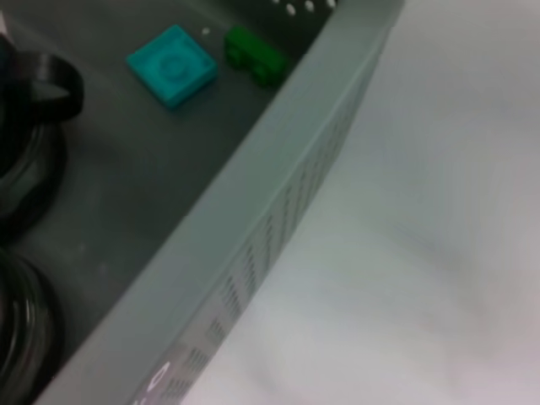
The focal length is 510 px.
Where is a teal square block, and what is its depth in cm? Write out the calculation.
Pixel: (173, 64)
Edge pixels: (146, 86), (200, 46)
Apparent size = sqrt((200 - 146)**2 + (86 - 46)**2) = 67 px
True size ~ 3.4 cm
Depth = focal length * true size / apparent size = 510 * 3.4 / 67 = 25.9 cm
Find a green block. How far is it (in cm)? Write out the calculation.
Pixel: (254, 55)
Edge pixels: (245, 70), (264, 42)
Apparent size = sqrt((264 - 245)**2 + (70 - 42)**2) = 34 px
True size ~ 1.7 cm
Depth = focal length * true size / apparent size = 510 * 1.7 / 34 = 25.5 cm
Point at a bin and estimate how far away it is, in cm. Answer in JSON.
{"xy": [278, 143], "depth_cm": 8.5}
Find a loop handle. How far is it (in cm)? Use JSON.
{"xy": [56, 84], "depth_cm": 16.8}
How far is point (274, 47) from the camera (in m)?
0.27
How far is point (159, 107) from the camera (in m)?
0.26
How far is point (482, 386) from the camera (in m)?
0.22
